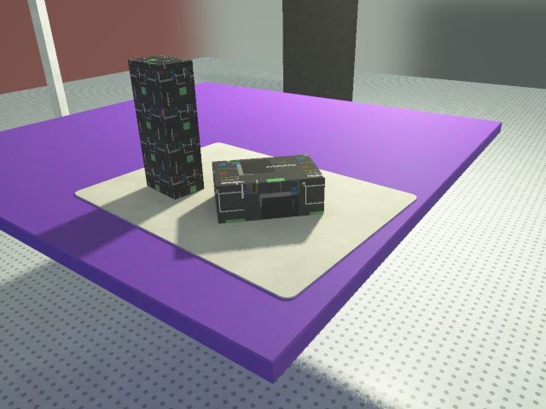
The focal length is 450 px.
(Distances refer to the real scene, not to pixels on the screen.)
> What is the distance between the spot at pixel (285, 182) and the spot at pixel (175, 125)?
0.190 meters
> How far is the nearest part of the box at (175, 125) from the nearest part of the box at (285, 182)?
0.032 meters
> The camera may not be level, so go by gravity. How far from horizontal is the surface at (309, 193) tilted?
90 deg
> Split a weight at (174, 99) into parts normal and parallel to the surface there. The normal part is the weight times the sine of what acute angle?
0 deg
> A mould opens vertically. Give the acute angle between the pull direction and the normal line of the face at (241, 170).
0 deg
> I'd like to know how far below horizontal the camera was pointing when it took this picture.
26 deg
